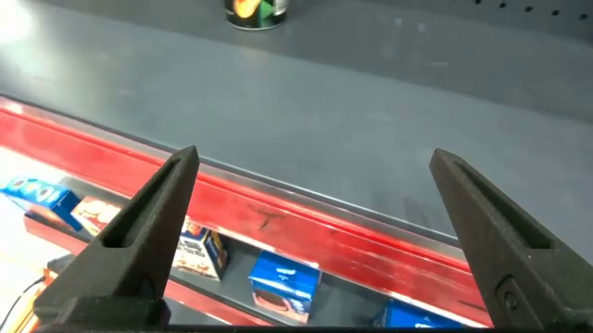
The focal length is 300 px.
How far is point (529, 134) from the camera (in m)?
0.21
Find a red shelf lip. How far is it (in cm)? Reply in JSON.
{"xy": [424, 277], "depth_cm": 16.5}
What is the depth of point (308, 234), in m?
0.18
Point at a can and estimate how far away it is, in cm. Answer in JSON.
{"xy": [252, 14], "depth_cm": 29.1}
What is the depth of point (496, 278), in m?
0.08
